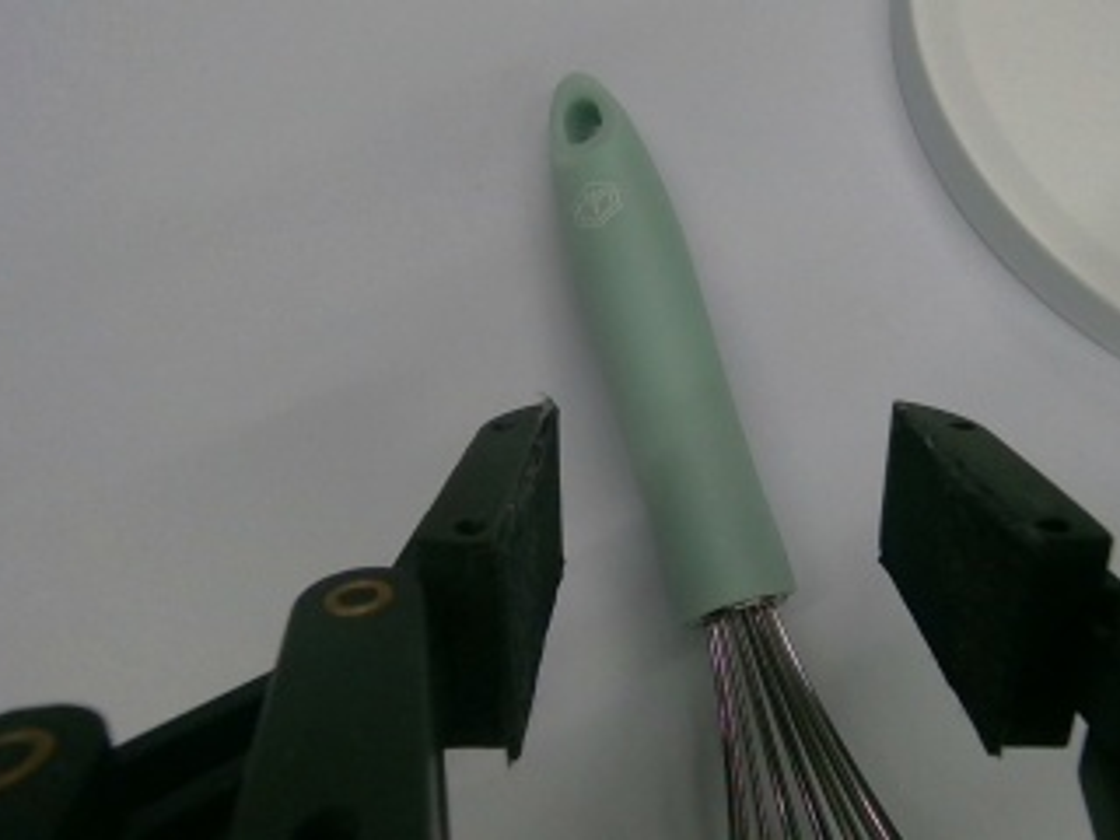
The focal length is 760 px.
Not the length, the width: how wide is the mint-green handle seen at (x=624, y=239)?
Answer: approximately 22 millimetres
